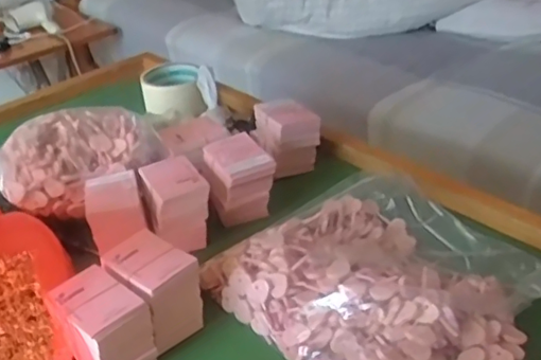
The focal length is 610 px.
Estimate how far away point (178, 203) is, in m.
0.560
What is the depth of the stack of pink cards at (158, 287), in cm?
49.2
